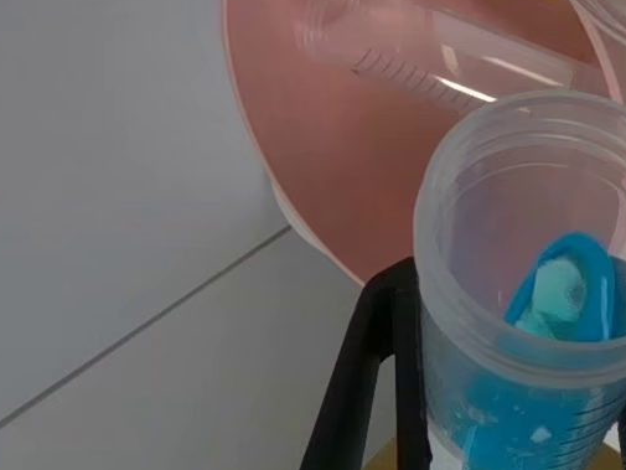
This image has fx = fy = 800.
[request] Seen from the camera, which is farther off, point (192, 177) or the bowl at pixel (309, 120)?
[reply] Point (192, 177)
